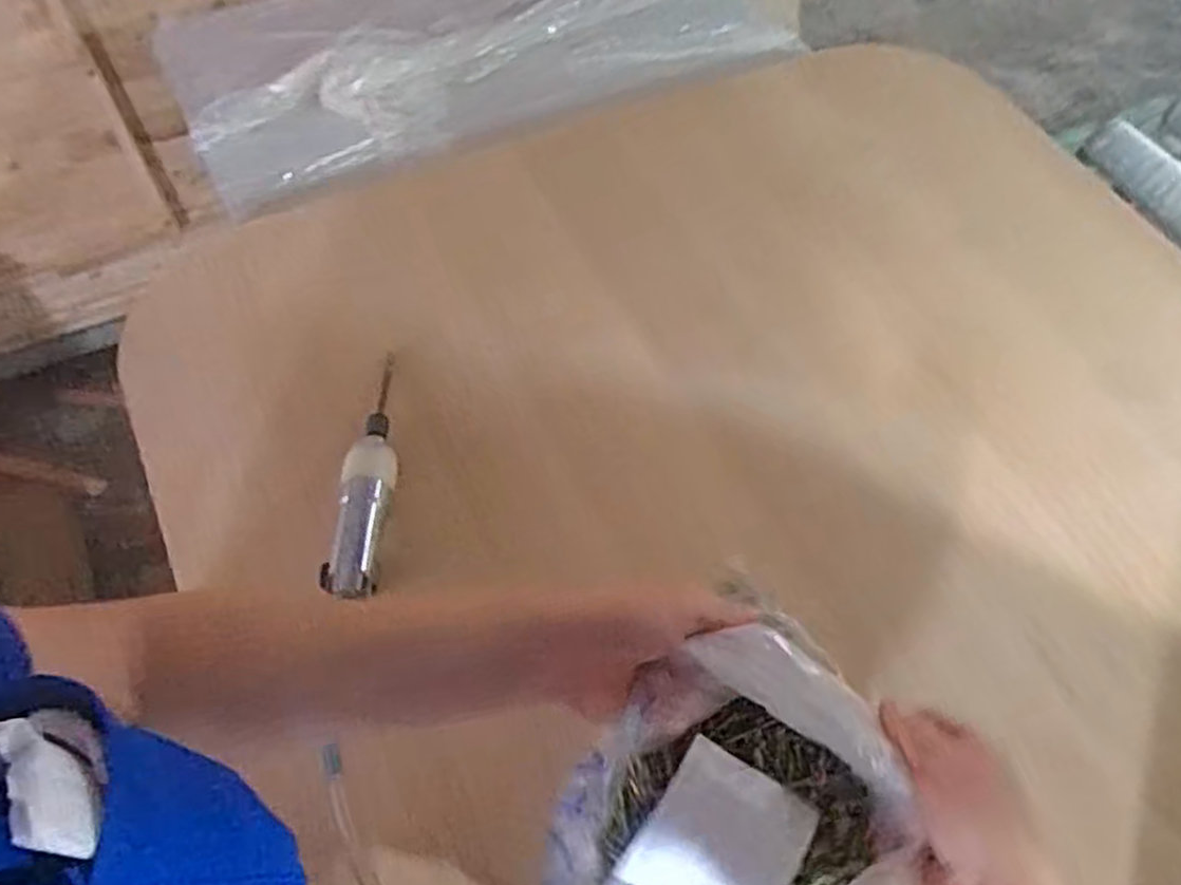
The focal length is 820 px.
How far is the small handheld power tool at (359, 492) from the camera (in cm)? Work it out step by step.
Edge pixels: (393, 357), (343, 599)
Actual size parallel to the image plane: about 19.8 cm
Size in pixels = sqrt((393 - 343)^2 + (599 - 357)^2) = 247 px
Depth = focal length * actual size / size in pixels = 820 * 19.8 / 247 = 65.7 cm
